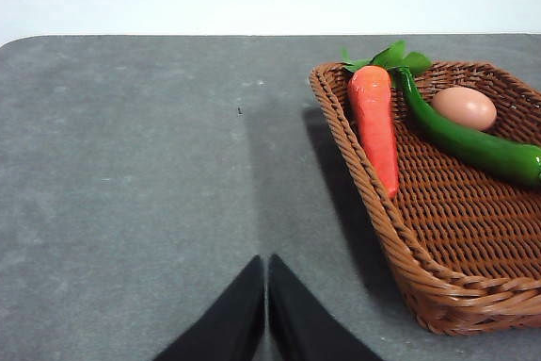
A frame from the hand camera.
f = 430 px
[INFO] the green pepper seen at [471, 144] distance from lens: 356 mm
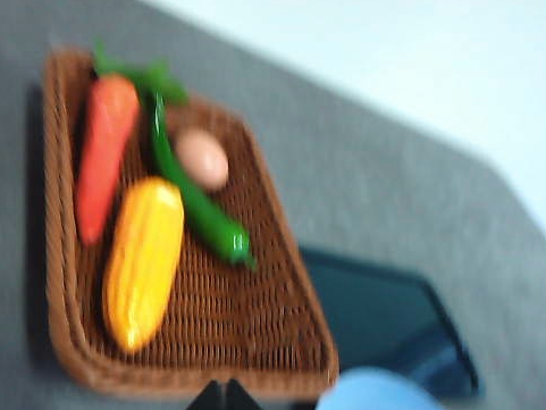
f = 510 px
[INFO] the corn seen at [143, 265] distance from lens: 325 mm
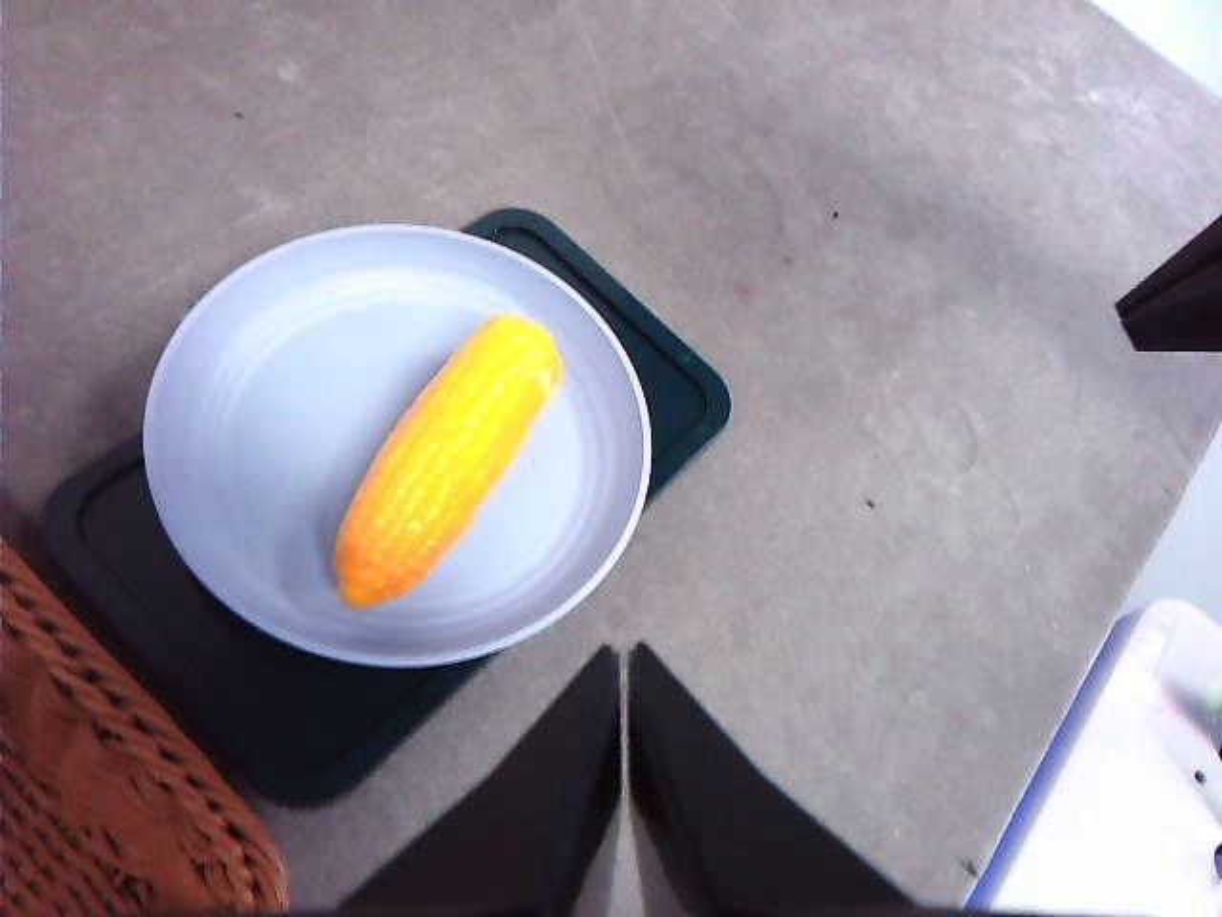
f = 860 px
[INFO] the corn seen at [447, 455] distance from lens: 342 mm
